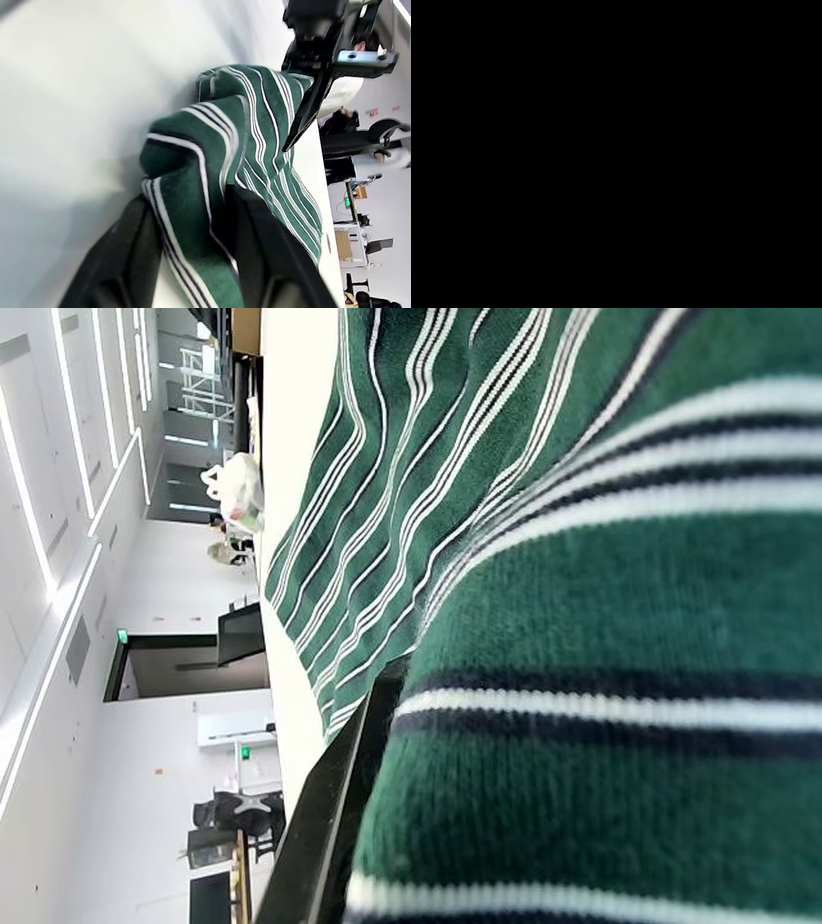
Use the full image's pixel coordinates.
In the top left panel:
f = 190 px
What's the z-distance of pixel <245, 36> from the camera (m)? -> 0.243
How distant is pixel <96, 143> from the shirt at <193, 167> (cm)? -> 4.5
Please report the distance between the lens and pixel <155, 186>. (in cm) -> 7.4
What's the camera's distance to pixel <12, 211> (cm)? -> 6.4
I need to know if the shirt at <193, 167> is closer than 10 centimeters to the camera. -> Yep
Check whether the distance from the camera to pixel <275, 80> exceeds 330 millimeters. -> Nope
